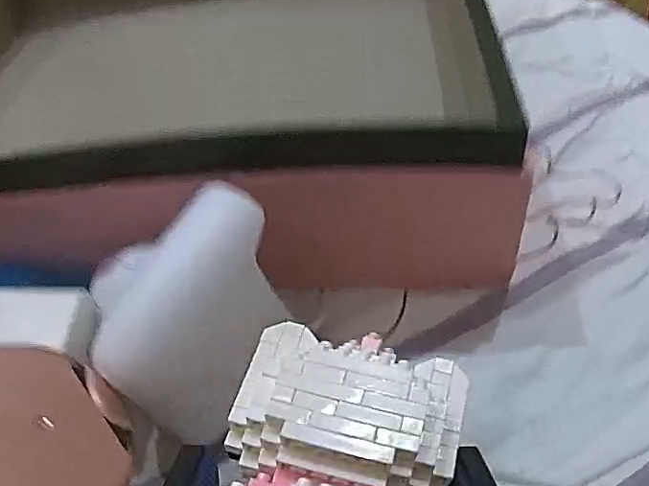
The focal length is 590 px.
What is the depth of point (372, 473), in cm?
10.0
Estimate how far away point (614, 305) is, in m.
0.169
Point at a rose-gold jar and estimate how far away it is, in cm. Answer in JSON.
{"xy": [31, 474], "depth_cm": 10.4}
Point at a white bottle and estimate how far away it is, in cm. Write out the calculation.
Pixel: (194, 320)
Opposite edges: (99, 401), (263, 273)
Apparent span = √((263 - 99)² + (401 - 273)²) = 208 px
Actual span ≈ 5.0 cm
Depth = focal length × actual span / apparent span = 590 × 5.0 / 208 = 14.2 cm
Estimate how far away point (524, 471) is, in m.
0.142
